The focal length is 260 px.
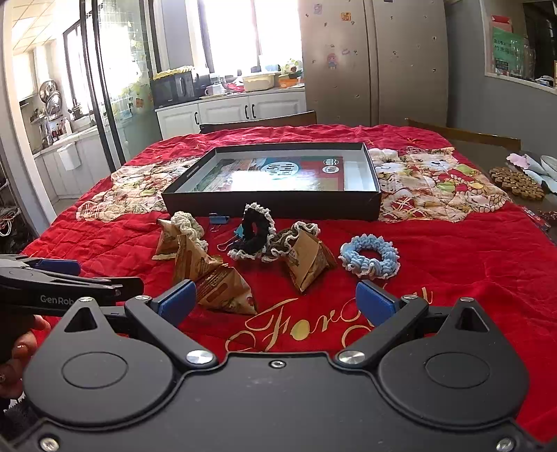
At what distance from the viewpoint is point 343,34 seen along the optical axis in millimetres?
1187

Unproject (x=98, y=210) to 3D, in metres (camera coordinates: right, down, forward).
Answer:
(-0.376, -0.017, 0.455)

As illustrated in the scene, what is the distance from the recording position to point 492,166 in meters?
0.484

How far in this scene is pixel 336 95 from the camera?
1406mm

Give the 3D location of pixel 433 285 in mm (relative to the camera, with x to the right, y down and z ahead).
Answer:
(157, 67, 220)

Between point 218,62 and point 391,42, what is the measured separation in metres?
1.694

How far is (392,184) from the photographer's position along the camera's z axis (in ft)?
1.305

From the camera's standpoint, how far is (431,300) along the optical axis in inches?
8.09

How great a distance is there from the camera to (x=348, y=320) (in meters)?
0.205

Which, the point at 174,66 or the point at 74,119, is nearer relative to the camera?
the point at 174,66

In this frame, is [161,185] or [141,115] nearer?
[161,185]

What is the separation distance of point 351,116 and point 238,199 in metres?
1.348

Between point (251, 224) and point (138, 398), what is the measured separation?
0.901ft

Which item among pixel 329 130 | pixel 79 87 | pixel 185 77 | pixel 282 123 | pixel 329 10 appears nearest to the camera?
pixel 329 130

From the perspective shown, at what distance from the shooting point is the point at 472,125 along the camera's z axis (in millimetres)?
1081

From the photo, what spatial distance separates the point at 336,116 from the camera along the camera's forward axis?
147.2 centimetres

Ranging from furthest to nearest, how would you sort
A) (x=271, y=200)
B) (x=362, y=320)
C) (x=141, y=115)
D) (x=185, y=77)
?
(x=141, y=115), (x=185, y=77), (x=271, y=200), (x=362, y=320)

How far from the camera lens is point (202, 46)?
6.803 ft

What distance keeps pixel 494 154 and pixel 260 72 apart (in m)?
1.988

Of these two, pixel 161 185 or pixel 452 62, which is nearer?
pixel 161 185

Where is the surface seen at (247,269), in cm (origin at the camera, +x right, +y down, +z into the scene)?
(-3.2, 5.5, 27.7)

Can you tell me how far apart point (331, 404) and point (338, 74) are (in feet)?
5.277

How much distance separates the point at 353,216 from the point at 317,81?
1.341 metres
